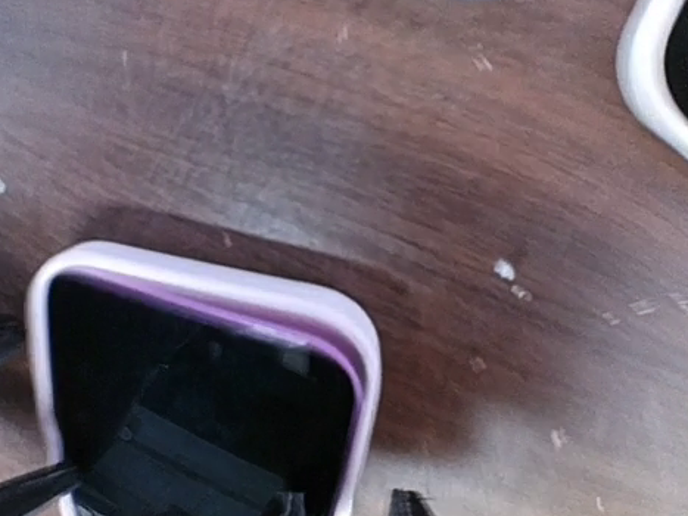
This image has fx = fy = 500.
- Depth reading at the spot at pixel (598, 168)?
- 8.7 cm
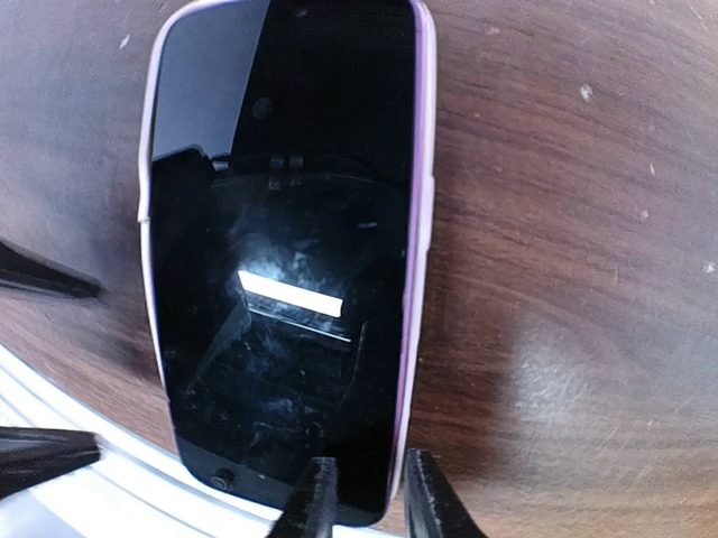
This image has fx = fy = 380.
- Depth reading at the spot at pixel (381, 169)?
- 7.8 cm
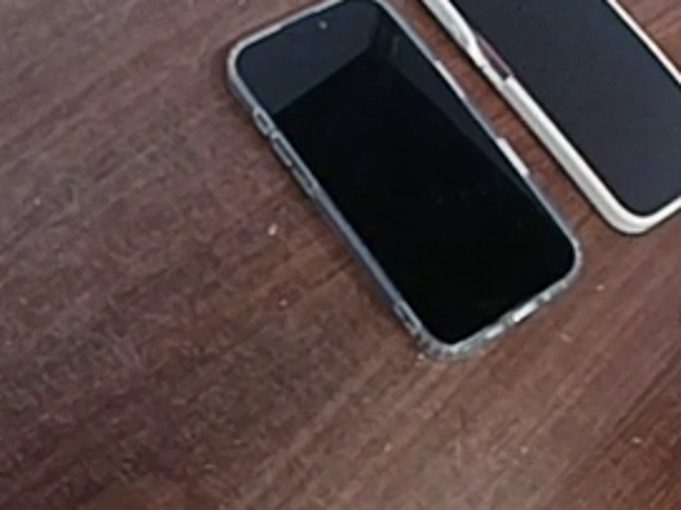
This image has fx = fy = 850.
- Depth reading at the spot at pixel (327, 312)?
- 30.1 cm
